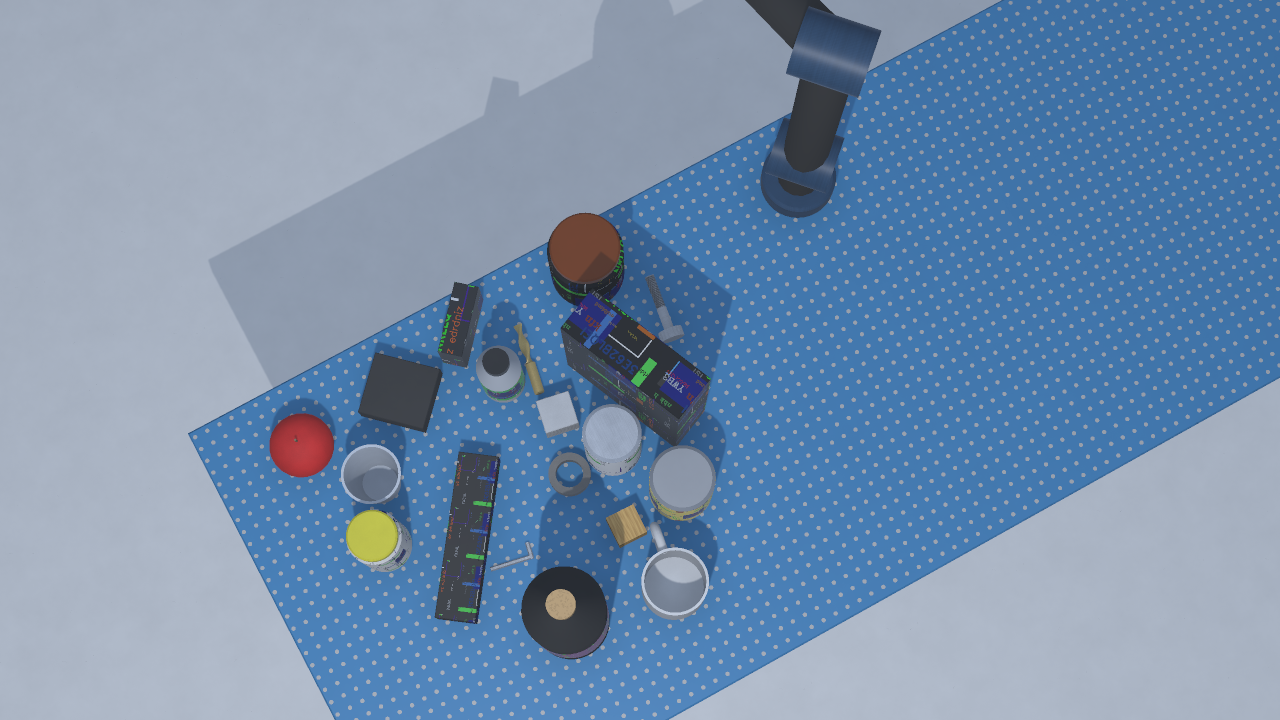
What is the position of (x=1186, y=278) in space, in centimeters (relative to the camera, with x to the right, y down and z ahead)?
(64.7, -9.7, 234.9)

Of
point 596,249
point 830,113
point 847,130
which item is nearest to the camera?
point 830,113

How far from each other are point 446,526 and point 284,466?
198mm

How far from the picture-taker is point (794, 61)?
186.2cm

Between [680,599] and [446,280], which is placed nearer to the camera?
[680,599]

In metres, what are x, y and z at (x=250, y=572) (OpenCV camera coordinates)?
(-0.588, 0.321, 2.996)

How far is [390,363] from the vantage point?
2.297 m

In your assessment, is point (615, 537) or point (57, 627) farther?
point (57, 627)

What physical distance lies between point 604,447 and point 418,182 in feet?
3.401

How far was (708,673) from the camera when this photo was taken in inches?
89.20

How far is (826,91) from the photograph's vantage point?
192.1 cm

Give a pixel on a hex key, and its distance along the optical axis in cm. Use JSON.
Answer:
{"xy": [515, 561], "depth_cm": 228.4}

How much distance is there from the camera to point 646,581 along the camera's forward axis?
7.483 ft

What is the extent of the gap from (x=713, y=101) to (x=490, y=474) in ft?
3.462

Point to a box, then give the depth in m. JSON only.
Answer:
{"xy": [467, 538], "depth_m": 2.256}

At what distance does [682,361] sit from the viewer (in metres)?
2.107

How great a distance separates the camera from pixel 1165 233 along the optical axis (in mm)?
2359

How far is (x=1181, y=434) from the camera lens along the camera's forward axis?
303.3 cm

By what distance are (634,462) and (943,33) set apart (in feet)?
2.129
